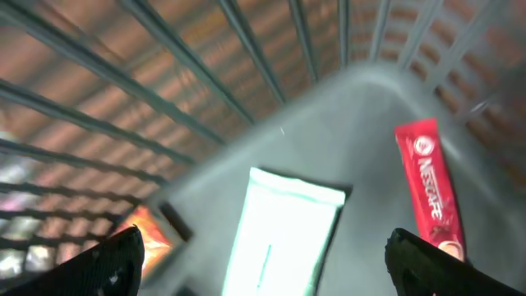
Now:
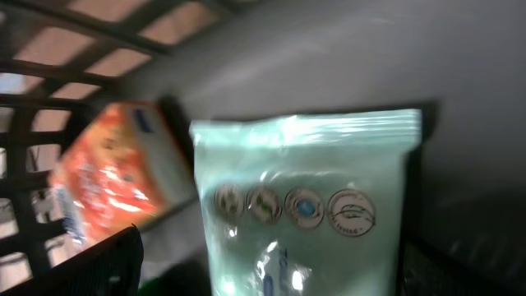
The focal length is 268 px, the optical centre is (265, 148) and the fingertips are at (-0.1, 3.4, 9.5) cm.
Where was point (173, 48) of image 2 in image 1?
[170, 181]
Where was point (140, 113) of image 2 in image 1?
[153, 210]
